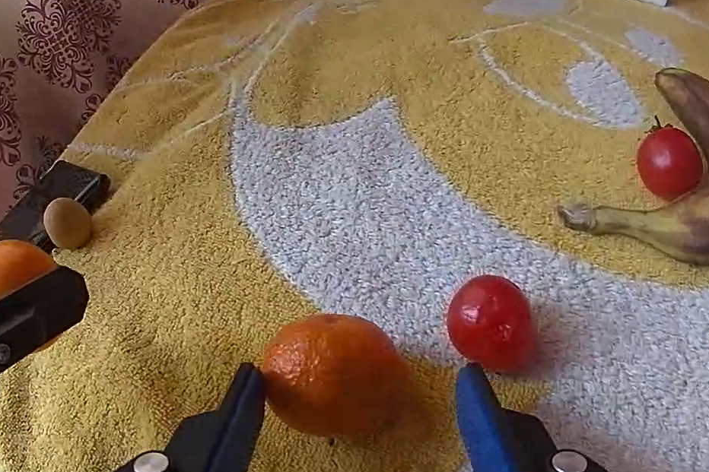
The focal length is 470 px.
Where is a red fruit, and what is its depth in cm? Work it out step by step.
Position in the image: (490, 324)
Endpoints: (491, 275), (491, 369)
Size in pixels = 369 - 275 = 94 px
True size ≈ 2.8 cm
Distance from the camera = focal length * true size / size in pixels = 470 * 2.8 / 94 = 14.0 cm
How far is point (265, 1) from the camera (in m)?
0.372
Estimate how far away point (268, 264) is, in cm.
18.9
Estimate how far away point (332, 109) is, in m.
0.248
